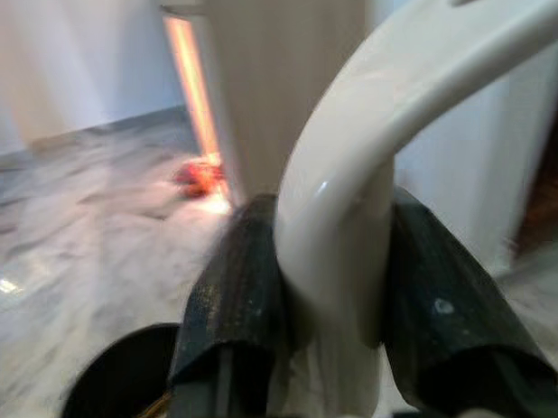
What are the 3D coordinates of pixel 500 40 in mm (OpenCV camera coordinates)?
(45, -34, 73)

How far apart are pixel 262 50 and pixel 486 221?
2.223 ft

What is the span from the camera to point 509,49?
7.4 centimetres

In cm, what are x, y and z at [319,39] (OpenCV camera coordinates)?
(10.2, -43.3, 92.5)

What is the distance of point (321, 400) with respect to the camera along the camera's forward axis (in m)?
0.076

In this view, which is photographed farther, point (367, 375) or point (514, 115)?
point (514, 115)

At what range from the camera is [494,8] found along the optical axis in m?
0.073

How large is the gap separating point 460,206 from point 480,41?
0.890 m

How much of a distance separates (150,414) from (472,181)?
86.3cm

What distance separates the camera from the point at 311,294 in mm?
66

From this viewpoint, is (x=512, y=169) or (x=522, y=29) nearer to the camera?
(x=522, y=29)

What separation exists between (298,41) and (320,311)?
3.130 feet

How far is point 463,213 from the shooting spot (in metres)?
0.869

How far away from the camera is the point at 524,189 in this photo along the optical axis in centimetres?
84.6

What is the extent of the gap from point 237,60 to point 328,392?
918 mm

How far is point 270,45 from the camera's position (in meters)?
0.897

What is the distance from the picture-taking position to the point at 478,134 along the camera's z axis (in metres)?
0.794

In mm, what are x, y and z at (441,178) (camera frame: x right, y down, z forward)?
(401, -76, 897)

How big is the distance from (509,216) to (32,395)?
126.0cm

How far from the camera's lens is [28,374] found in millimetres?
983
